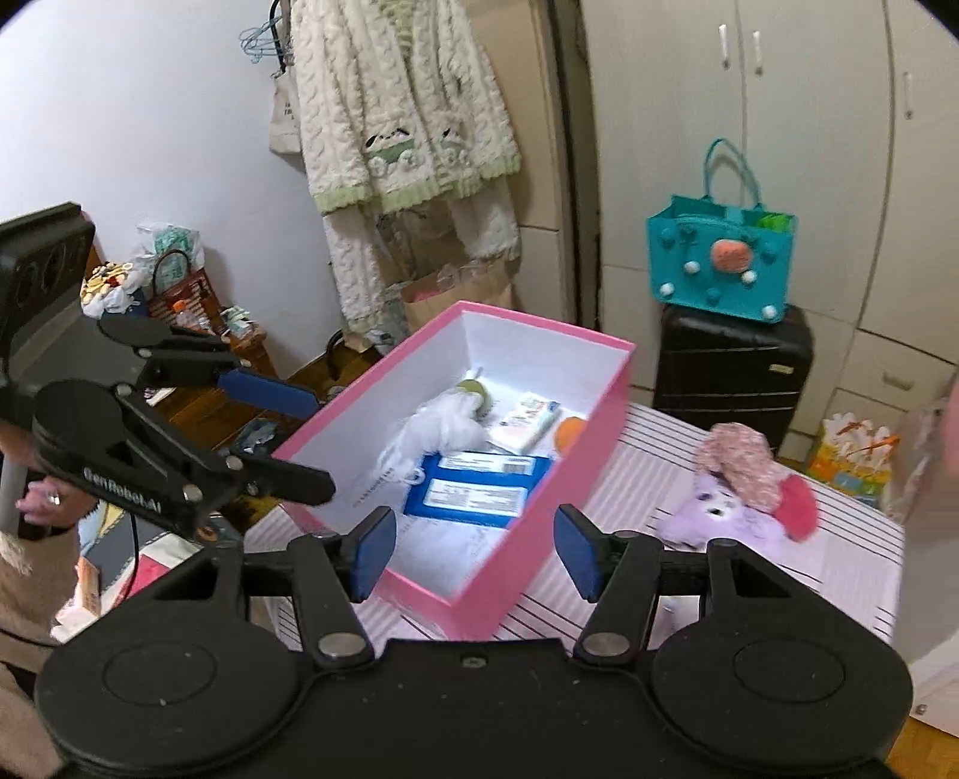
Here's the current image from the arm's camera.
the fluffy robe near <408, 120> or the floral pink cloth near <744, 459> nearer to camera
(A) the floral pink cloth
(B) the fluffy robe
(A) the floral pink cloth
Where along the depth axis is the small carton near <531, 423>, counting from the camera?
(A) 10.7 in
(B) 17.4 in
(B) 17.4 in
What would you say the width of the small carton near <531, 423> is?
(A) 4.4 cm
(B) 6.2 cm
(A) 4.4 cm
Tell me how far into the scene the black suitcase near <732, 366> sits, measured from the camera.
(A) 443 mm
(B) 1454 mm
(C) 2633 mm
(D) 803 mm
(D) 803 mm
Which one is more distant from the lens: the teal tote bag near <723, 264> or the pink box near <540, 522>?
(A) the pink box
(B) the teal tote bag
(B) the teal tote bag
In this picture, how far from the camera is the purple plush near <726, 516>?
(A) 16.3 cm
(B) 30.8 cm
(B) 30.8 cm
